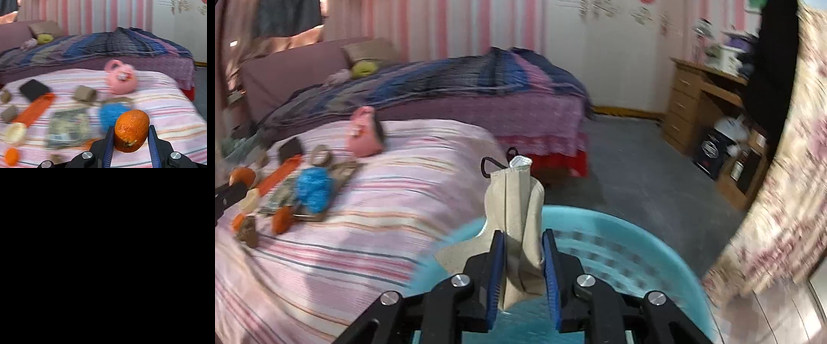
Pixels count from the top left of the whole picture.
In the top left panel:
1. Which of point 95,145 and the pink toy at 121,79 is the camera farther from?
The pink toy at 121,79 is more distant.
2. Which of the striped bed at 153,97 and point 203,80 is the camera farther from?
Point 203,80 is more distant.
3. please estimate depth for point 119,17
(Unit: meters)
It's roughly 2.58m from the lens.
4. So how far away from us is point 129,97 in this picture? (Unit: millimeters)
Somewhere near 357mm.
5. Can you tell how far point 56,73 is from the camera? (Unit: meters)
Around 0.53m.
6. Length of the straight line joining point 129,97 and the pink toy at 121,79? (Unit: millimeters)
52mm
